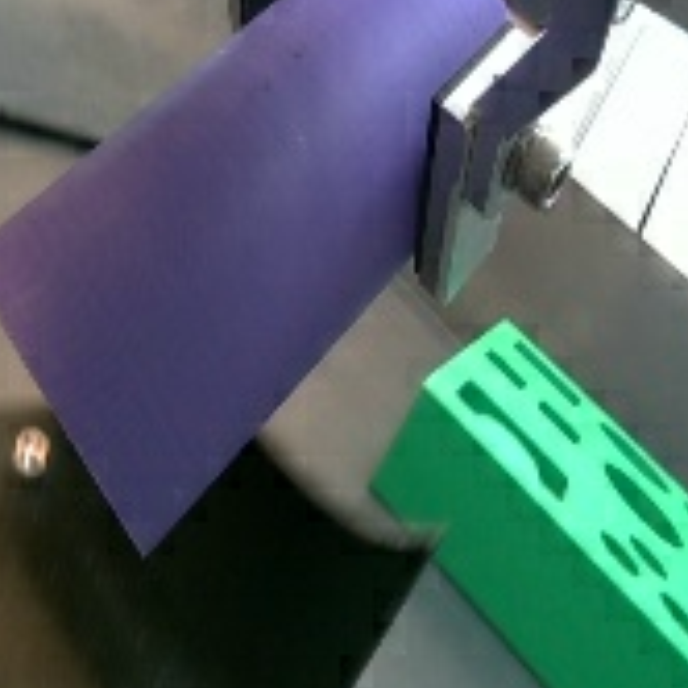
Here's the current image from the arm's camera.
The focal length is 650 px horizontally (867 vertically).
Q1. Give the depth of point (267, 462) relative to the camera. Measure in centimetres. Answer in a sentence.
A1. That's 17.5 cm.

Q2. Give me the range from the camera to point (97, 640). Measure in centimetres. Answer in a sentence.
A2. The camera is 16.7 cm from point (97, 640).

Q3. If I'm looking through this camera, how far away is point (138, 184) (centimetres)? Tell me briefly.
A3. 9.7 cm.

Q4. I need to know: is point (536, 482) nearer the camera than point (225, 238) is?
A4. Nope

